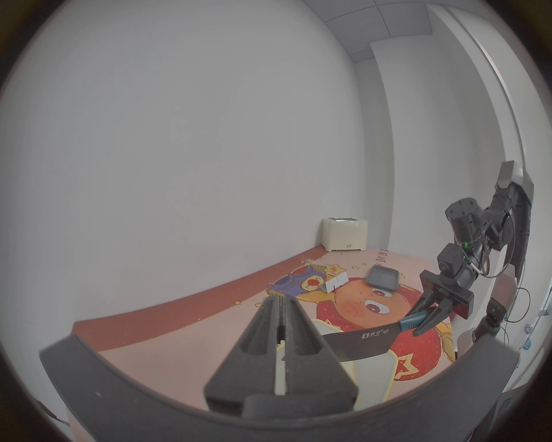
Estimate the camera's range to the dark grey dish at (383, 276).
Its depth is about 44.0 cm.
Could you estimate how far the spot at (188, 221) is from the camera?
Depth: 33.7 cm.
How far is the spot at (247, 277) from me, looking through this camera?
Depth: 46.8 cm.
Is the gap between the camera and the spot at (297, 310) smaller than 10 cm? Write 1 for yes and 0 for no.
1
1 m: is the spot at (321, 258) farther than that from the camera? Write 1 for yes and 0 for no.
0
